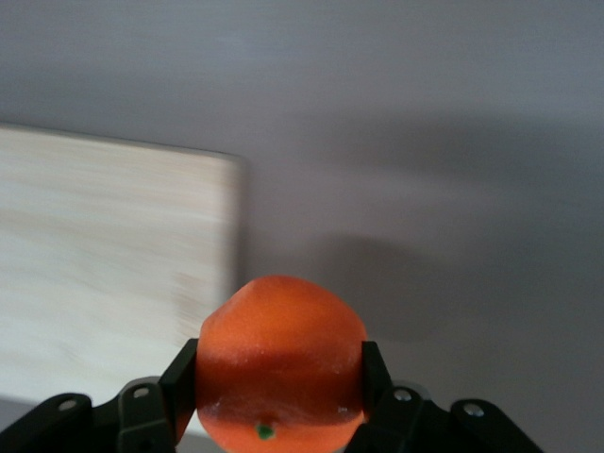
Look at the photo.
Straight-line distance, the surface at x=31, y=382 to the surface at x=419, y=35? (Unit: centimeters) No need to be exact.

Straight line: 40 cm.

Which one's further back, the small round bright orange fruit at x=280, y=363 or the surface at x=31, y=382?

I'd go with the surface at x=31, y=382.

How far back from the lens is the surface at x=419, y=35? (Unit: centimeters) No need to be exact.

Its depth is about 20 cm.

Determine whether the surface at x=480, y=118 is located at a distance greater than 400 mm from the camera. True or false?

False

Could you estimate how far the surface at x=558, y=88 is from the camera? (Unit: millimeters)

Close to 203 mm.

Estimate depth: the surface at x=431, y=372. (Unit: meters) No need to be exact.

Its depth is about 0.28 m.

